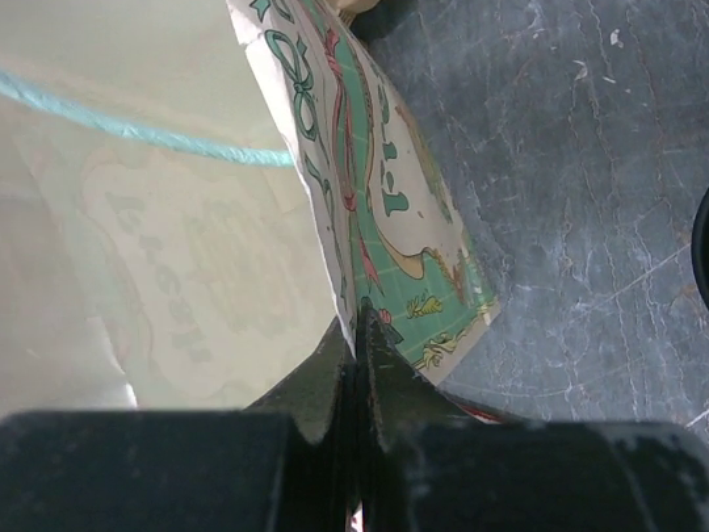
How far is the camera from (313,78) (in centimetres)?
12.1

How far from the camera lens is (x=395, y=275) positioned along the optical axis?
0.558ft

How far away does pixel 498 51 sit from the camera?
346 mm

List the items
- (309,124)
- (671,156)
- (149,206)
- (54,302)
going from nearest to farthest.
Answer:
(309,124), (54,302), (149,206), (671,156)

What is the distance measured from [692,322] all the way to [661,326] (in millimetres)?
17

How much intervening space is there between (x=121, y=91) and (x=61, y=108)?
0.029 m

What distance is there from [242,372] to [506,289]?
0.704 feet

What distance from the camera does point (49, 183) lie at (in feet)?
0.635

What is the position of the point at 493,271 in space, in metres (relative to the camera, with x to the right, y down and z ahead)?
(0.101, 0.004, 0.375)

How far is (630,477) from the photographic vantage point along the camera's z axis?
0.101 feet

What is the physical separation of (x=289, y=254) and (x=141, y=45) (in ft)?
0.391

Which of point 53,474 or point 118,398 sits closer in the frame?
point 53,474

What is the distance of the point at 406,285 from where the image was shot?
0.572 ft

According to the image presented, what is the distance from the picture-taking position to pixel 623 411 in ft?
1.040

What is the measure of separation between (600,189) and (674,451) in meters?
0.309

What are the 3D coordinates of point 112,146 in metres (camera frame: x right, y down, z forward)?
(-0.102, -0.050, 0.216)

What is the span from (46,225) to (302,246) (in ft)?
0.417

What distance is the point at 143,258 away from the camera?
0.213 m

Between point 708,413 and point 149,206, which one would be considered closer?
point 149,206

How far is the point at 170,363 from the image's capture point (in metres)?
0.206

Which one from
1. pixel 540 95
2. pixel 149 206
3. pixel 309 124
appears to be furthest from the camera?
pixel 540 95

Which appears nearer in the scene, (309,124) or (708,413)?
(309,124)

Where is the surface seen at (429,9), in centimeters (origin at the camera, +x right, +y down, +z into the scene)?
(5.7, -19.4, 38.3)
